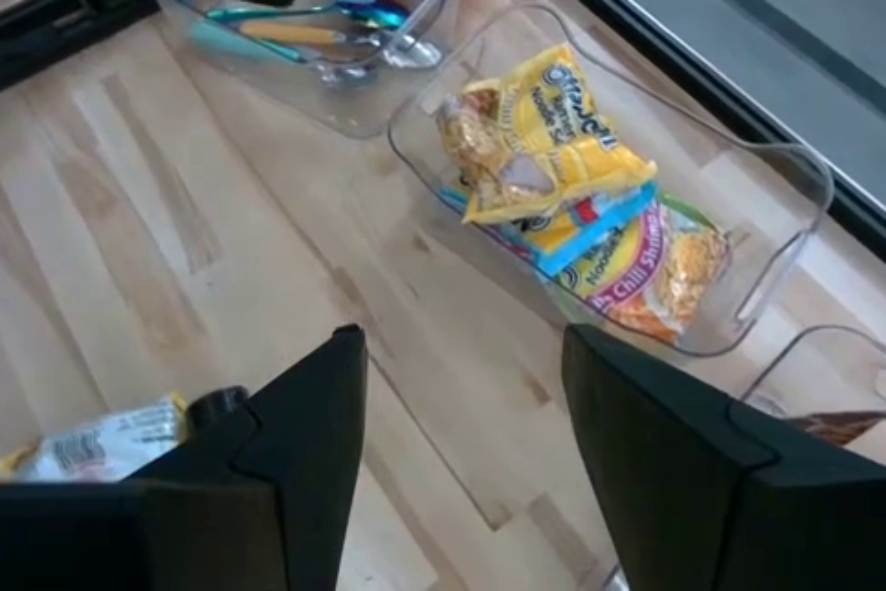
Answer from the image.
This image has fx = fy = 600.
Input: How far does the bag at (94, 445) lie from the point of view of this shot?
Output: Roughly 374 mm from the viewpoint.
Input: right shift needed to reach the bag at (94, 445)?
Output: Nope.
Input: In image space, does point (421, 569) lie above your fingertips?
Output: Nope.
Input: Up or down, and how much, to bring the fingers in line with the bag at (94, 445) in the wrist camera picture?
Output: Around 185 mm down, I think.
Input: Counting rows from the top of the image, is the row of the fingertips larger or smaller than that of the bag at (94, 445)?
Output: The row number is smaller for the fingertips.
